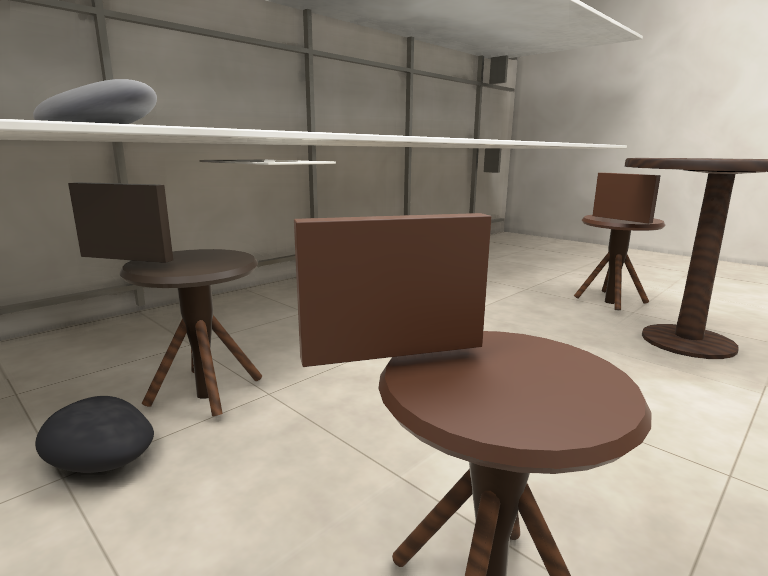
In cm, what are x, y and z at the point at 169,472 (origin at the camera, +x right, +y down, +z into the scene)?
(-55.0, 47.3, 120.5)

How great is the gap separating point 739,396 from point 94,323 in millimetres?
2671

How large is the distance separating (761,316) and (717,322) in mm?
303

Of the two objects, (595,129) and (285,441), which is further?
(595,129)

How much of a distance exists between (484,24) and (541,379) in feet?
9.534

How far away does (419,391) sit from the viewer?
678 millimetres

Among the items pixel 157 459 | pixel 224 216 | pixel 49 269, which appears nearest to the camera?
pixel 157 459

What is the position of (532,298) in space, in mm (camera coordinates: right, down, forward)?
(842, 60, 2664)

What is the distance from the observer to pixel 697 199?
3.673 metres

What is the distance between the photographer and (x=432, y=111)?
3732 millimetres

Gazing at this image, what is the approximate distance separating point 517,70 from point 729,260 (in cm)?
247.3

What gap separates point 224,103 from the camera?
8.265ft

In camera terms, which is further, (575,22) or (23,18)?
(575,22)

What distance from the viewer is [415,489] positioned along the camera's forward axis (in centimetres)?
115.1

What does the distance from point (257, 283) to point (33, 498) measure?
1855 millimetres

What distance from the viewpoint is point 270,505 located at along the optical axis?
109.5 centimetres

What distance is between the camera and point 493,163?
4.171 m

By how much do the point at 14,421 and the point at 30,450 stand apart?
20.8 centimetres

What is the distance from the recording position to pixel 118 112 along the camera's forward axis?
1181 mm

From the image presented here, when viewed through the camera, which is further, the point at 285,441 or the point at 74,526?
the point at 285,441

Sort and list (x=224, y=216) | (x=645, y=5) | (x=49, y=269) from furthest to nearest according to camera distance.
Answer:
(x=645, y=5), (x=224, y=216), (x=49, y=269)

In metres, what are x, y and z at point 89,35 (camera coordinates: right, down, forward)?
(-1.276, -1.094, 2.035)

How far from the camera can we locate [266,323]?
7.375ft
